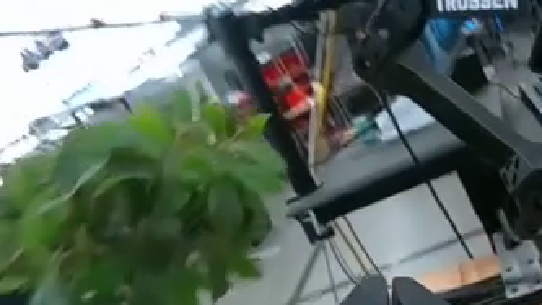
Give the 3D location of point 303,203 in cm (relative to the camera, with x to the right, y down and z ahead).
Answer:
(6.7, 10.1, 104.2)

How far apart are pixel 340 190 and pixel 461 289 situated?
0.362 m

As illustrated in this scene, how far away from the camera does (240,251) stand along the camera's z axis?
382mm

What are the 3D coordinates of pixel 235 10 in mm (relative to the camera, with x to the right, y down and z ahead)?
(-62, -264, 1039)

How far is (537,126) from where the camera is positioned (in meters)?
0.871

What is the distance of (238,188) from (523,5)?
1.097 ft

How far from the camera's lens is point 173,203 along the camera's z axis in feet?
1.136

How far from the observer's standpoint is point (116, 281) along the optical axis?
0.344 meters

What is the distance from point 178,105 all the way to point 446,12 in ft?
1.050

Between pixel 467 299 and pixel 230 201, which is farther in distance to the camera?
pixel 467 299

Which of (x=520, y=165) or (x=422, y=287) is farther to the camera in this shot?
(x=520, y=165)

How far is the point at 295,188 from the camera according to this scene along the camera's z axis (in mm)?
1090

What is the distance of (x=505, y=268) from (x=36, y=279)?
548 mm

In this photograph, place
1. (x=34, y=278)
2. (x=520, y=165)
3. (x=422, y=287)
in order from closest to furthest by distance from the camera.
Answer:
(x=422, y=287), (x=34, y=278), (x=520, y=165)

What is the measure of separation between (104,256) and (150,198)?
0.047 metres

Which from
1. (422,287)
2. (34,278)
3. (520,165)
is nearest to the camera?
(422,287)

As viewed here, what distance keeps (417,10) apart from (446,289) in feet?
1.229

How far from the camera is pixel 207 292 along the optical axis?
36.5 cm

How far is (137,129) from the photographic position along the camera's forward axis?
14.45 inches

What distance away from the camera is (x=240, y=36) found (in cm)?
104.6

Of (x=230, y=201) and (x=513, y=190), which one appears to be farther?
(x=513, y=190)

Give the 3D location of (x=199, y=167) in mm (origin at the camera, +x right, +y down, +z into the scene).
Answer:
(-47, 11, 365)

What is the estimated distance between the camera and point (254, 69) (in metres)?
1.053
